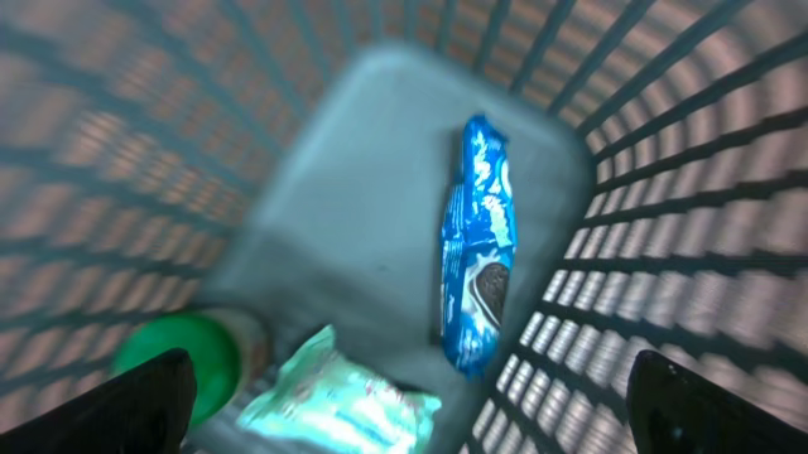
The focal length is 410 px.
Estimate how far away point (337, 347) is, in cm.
32.1
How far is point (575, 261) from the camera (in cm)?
29.9
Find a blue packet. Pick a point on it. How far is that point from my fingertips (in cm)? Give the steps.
Where the fingertips would meet: pixel (401, 373), depth ≈ 9.5 cm
Blue packet: pixel (477, 232), depth ≈ 30.1 cm
Forward = object depth − fingertip depth = 30.1 − 9.5 = 20.6 cm
Right of the fingertips ≈ 5.4 cm
Down from the fingertips ≈ -3.1 cm
Straight-line distance = √(forward² + right² + down²) = √(20.6² + 5.4² + (-3.1)²) = 21.5 cm
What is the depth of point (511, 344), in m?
0.315
